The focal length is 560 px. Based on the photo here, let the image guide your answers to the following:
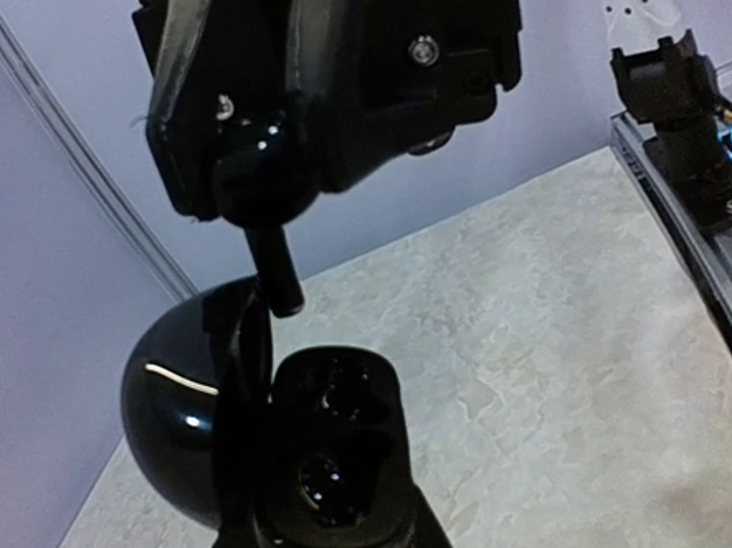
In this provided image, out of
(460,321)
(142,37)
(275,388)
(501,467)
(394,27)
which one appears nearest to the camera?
(275,388)

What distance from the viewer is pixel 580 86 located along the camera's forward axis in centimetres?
66.3

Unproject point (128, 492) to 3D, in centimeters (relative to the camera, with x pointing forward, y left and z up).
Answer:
(58.4, 27.1, -26.1)

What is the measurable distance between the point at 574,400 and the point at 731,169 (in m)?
0.27

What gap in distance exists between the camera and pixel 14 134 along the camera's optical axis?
72.3cm

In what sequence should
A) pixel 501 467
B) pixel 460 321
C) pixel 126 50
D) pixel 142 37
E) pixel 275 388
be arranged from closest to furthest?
pixel 275 388 < pixel 142 37 < pixel 501 467 < pixel 460 321 < pixel 126 50

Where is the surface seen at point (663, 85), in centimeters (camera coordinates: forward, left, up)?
(40.8, -25.2, 15.1)

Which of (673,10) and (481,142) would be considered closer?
(673,10)

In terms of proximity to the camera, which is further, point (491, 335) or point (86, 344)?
point (86, 344)

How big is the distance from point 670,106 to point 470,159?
1.135 feet

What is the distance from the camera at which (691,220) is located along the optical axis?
449 millimetres

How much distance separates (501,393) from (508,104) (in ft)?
1.36

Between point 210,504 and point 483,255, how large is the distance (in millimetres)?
557

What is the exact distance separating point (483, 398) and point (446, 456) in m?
0.06

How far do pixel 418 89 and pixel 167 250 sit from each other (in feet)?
2.88

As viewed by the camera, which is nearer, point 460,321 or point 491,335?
point 491,335

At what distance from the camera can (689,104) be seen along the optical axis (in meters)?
0.41

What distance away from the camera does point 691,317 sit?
37.3cm

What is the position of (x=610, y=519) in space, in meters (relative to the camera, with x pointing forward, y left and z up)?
(0.294, -0.146, -0.148)

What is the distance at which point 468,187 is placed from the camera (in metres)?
0.77

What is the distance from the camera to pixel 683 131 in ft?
1.45

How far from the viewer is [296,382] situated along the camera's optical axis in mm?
87

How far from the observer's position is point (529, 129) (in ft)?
2.32
